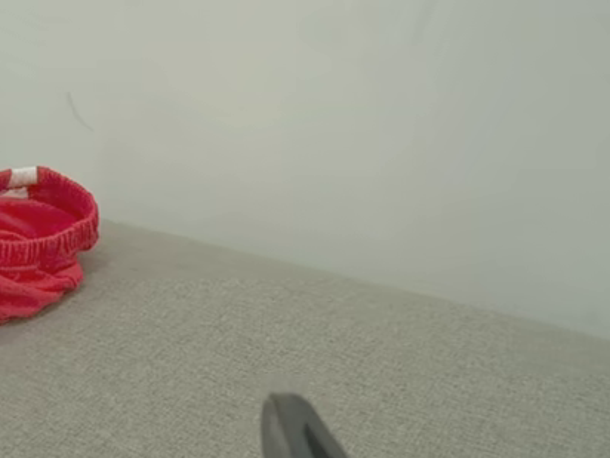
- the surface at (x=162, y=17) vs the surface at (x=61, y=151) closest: surface at (x=162, y=17)
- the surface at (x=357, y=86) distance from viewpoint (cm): 53.8
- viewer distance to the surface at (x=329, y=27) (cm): 53.3
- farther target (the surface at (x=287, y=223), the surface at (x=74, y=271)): surface at (x=287, y=223)
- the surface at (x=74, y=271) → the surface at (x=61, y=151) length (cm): 33.9
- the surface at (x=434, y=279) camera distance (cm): 56.4
